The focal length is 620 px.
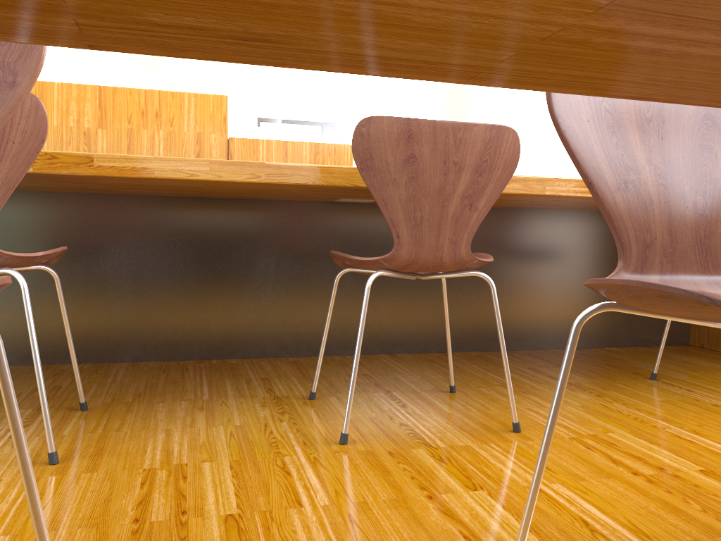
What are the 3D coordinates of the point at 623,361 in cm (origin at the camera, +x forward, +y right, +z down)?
(230, 97, 33)

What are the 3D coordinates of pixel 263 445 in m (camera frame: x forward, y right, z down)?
(1.30, -0.20, 0.36)

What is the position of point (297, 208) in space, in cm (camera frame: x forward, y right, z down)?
(220, -22, -22)

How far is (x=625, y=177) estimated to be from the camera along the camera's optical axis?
0.82 metres

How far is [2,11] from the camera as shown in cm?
33

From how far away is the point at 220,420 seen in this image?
147cm

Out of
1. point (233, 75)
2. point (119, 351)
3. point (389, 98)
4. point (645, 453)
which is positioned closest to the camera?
point (645, 453)

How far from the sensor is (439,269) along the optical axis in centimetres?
143

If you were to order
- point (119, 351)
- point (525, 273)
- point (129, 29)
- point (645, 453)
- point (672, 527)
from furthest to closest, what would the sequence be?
point (525, 273) → point (119, 351) → point (645, 453) → point (672, 527) → point (129, 29)

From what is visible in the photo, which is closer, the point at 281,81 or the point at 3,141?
the point at 3,141

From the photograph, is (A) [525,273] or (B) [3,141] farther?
(A) [525,273]

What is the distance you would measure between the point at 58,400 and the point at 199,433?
0.48 m

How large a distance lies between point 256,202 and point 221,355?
0.54 m

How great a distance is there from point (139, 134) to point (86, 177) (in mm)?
926

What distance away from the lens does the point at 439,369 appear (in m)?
2.08

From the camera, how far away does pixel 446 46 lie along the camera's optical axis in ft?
1.22

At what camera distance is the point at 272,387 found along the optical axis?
5.86 feet

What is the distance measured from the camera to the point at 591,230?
2518 millimetres

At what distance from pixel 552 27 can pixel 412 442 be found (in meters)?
1.13

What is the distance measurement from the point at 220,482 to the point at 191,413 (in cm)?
45

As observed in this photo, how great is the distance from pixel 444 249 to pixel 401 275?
0.38ft

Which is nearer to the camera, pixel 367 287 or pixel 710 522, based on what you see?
pixel 710 522

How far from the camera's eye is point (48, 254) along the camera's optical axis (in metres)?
1.24
